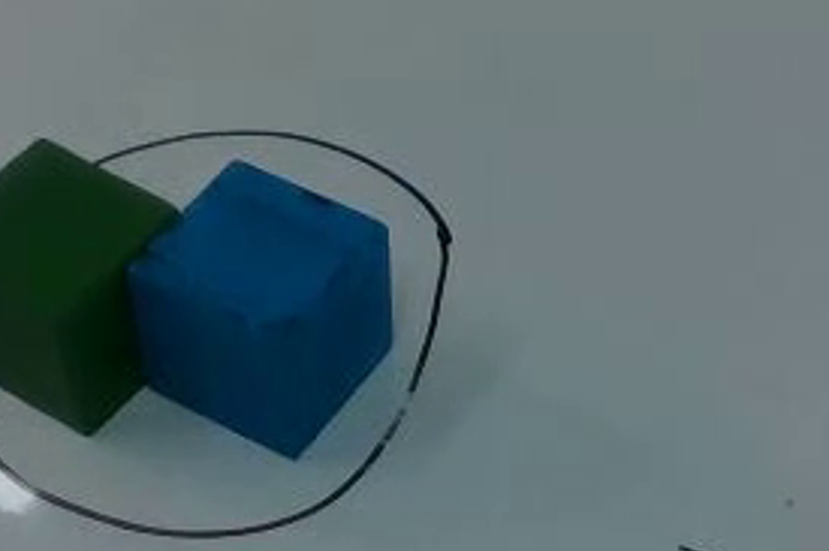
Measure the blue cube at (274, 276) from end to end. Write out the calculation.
True span ≈ 6.5 cm
Opposite edges: (206, 413), (315, 195)
Span in the image = √((315 − 206)² + (413 − 195)²) = 244 px
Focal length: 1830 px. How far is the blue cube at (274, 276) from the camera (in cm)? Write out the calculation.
Depth = focal length × true span ÷ span in the image = 1830 × 6.5 ÷ 244 = 48.8 cm
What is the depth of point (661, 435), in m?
0.490
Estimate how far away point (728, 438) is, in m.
0.489
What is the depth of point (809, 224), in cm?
54.3
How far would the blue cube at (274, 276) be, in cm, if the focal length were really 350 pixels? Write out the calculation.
Depth = focal length × true span ÷ span in the image = 350 × 6.5 ÷ 244 = 9.3 cm
